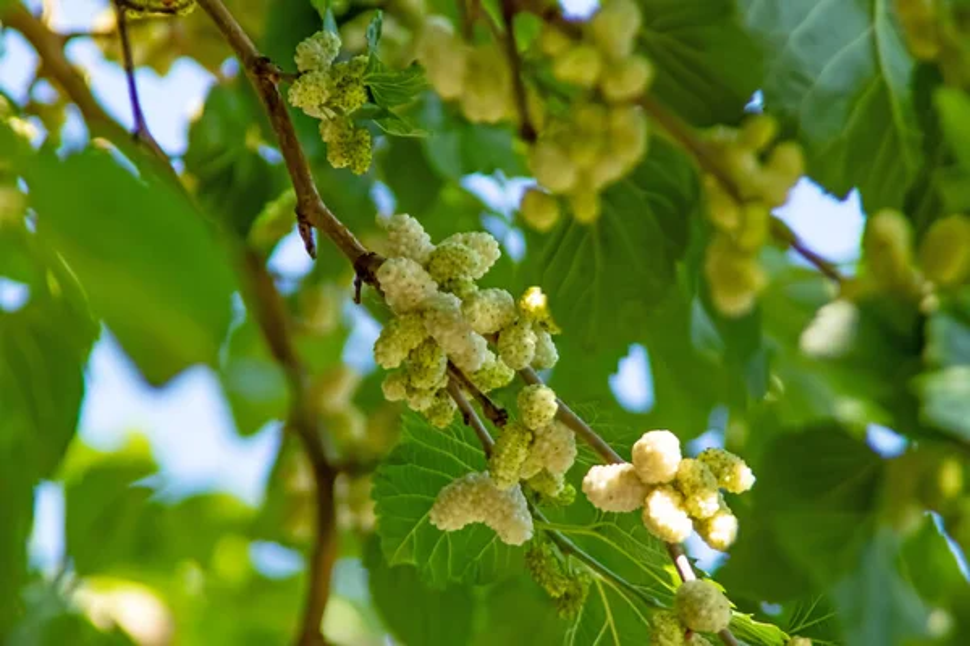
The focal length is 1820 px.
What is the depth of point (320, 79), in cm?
44.6
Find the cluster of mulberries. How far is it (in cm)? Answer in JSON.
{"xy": [453, 318], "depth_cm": 42.8}
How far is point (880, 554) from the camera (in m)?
0.332
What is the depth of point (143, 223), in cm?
29.7
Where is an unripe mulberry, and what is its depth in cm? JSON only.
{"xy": [482, 509], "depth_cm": 44.7}
